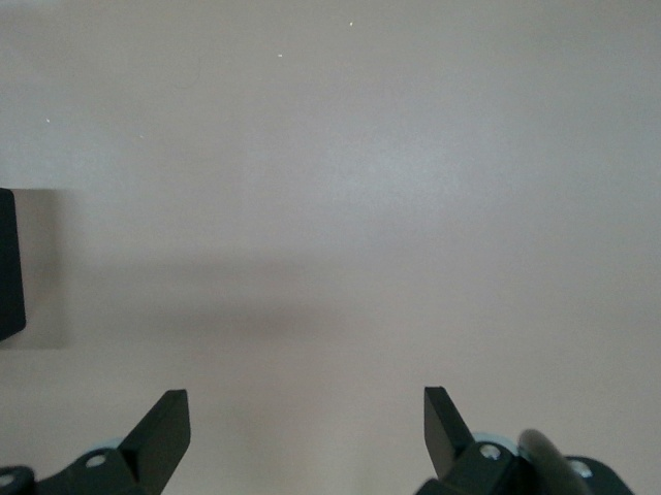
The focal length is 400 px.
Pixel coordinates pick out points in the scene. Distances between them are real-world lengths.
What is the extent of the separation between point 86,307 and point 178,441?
593 millimetres

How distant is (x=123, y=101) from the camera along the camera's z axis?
23.37 inches

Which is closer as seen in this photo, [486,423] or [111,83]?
[111,83]

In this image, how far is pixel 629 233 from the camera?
615 mm

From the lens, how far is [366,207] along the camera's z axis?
2.005ft

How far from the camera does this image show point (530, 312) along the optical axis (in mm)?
629

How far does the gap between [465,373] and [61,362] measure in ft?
2.130

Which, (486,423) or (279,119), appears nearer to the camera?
(279,119)

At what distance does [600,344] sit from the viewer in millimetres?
634

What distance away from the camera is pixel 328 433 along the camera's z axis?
0.651 metres

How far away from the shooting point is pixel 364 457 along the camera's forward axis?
65.5cm

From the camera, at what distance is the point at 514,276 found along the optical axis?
0.623 metres

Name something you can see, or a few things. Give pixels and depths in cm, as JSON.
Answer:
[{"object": "tray", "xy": [8, 263], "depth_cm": 57.6}]

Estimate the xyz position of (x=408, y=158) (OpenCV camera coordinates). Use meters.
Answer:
(0.114, -0.137, 0.603)

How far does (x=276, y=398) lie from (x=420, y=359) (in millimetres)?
241

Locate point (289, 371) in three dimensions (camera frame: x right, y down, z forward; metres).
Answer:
(-0.070, 0.197, 0.639)

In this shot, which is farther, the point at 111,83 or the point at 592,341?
the point at 592,341

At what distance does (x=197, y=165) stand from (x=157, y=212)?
0.317 ft
